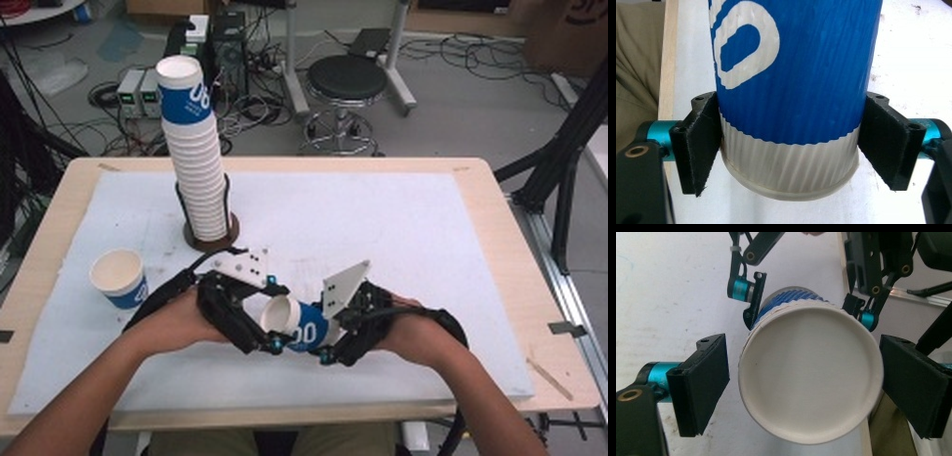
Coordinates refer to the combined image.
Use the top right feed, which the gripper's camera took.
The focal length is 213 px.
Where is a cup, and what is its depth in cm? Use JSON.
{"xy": [793, 73], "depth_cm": 6.8}
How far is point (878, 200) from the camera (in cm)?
17.2
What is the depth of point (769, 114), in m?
0.075
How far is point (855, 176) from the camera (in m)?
0.176
